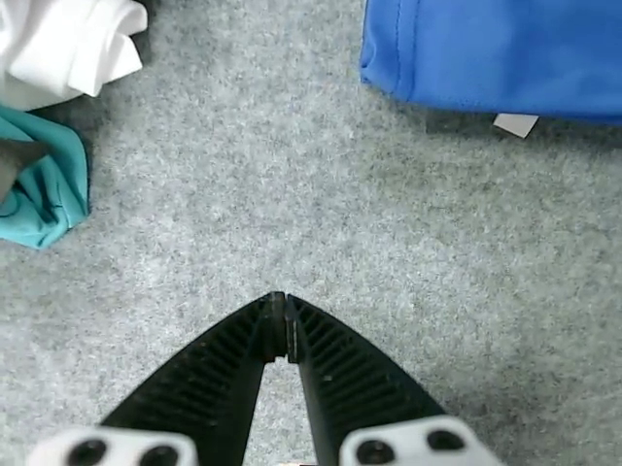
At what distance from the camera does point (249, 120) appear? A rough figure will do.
18 centimeters.

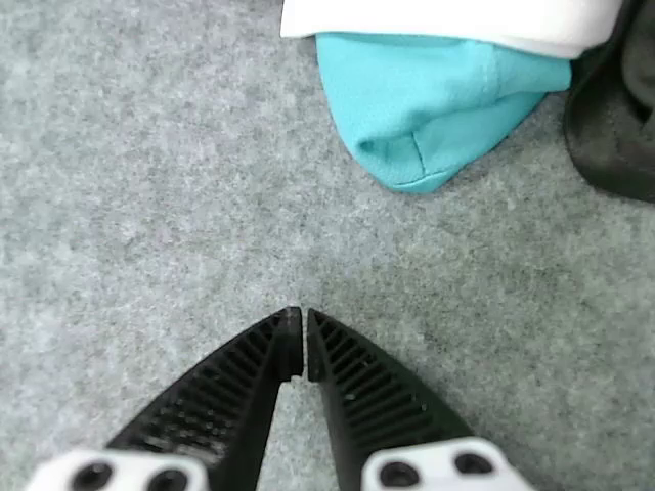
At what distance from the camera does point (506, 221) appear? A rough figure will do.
13 centimeters.

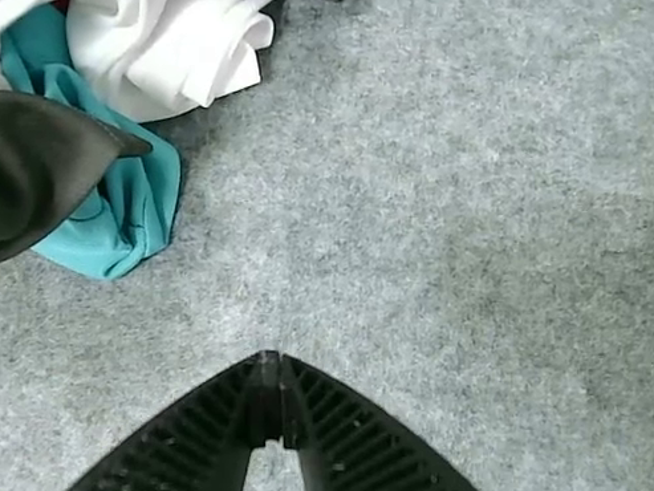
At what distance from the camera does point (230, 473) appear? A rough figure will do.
10 centimeters.

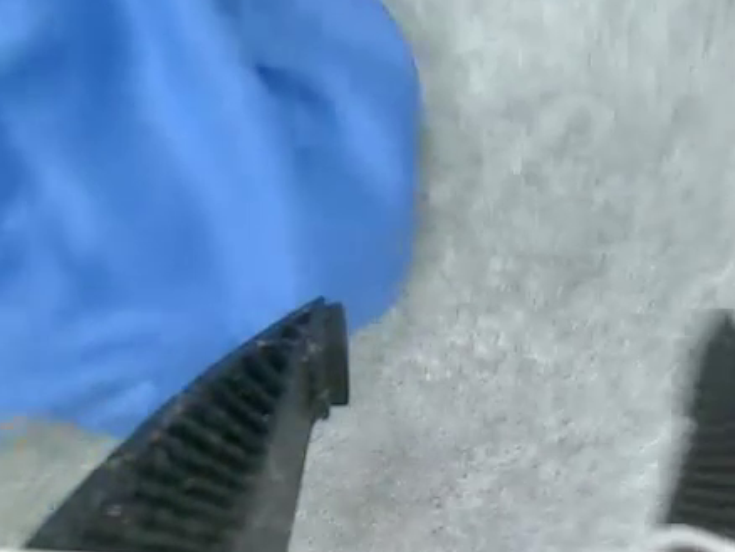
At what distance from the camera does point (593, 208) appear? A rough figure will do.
24 centimeters.

